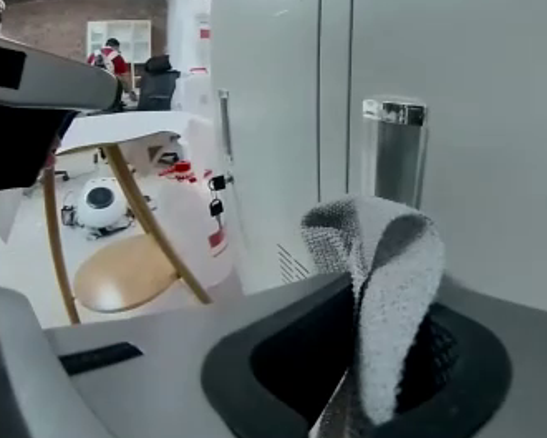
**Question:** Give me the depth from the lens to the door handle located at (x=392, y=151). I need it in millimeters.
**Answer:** Approx. 121 mm.

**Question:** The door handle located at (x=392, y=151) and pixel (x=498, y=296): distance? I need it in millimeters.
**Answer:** Approx. 96 mm.

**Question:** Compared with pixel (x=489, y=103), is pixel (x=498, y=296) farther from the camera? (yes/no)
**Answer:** Yes.

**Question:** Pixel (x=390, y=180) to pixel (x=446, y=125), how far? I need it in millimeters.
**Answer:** Approx. 48 mm.

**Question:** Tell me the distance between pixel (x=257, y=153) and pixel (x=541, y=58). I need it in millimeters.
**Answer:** Approx. 265 mm.

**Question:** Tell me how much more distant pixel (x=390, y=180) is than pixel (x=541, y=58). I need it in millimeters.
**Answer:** Approx. 89 mm.

